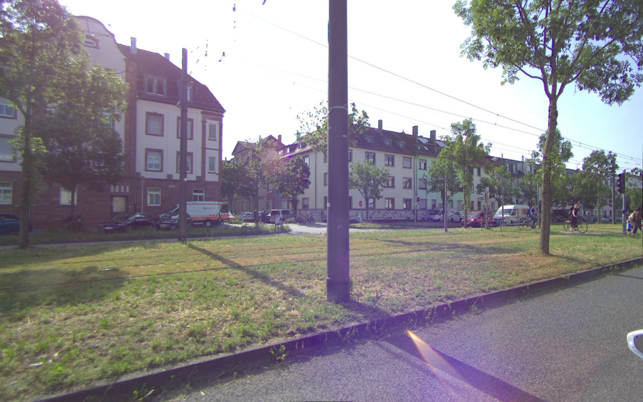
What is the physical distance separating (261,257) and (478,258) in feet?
19.0

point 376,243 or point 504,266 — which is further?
point 376,243

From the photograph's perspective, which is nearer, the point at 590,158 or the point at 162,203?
the point at 162,203

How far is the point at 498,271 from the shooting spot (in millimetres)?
6783

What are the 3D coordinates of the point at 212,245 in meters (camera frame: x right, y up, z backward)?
(-4.16, -1.51, -12.28)

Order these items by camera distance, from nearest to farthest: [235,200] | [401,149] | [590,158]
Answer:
[590,158] < [401,149] < [235,200]

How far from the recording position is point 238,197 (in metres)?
76.1

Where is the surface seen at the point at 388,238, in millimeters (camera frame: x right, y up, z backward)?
(2945, -1524, -14990)

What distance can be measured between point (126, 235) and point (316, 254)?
50.7 ft

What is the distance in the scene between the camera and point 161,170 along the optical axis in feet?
107

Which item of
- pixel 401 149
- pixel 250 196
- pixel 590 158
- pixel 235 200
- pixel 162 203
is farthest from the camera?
pixel 235 200

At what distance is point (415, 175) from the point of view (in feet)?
174

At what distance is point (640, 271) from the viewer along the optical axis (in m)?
7.89

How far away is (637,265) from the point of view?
862cm

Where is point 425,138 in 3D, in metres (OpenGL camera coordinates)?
(18.92, 11.61, -61.27)

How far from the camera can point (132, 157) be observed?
31.0 metres

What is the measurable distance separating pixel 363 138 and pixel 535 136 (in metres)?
22.2

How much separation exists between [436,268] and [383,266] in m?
1.16

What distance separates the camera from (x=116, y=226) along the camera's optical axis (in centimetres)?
2084

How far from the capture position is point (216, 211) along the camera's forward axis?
32318mm

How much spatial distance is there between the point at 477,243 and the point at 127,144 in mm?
31066

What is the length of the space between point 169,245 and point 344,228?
10249 mm
